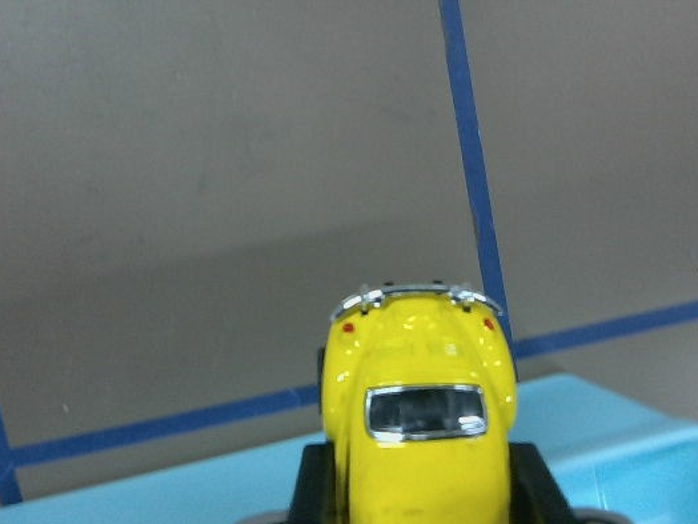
<question>Out of the spot at pixel [390, 460] and the spot at pixel [80, 183], which one is the farther away? Format: JSON</question>
<answer>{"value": "spot at pixel [80, 183]"}</answer>
<question>What depth does the camera see the spot at pixel [525, 439] at, in millimeters? Format: JSON</question>
<answer>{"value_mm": 227}</answer>
<question>Is the spot at pixel [545, 235] out past 610 millimeters from the camera? Format: JSON</question>
<answer>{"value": false}</answer>
<question>Report the depth value at the spot at pixel [16, 328]. [millimeters] Format: JSON</question>
<answer>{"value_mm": 284}</answer>
<question>How much distance lies between the spot at pixel [545, 235] and the spot at pixel [525, 439], point to point, in millimeters? Format: JSON</question>
<answer>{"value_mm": 108}</answer>
<question>What's the depth of the spot at pixel [92, 188] in this frame, in millimeters? Format: JSON</question>
<answer>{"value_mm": 280}</answer>
<question>Is the spot at pixel [168, 236] more distant from the camera than 500 millimeters? Format: JSON</question>
<answer>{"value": false}</answer>
<question>If you measured straight from the spot at pixel [16, 328] to the spot at pixel [168, 236] with a ruler, what would you get, in millimeters? Format: JSON</question>
<answer>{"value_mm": 79}</answer>
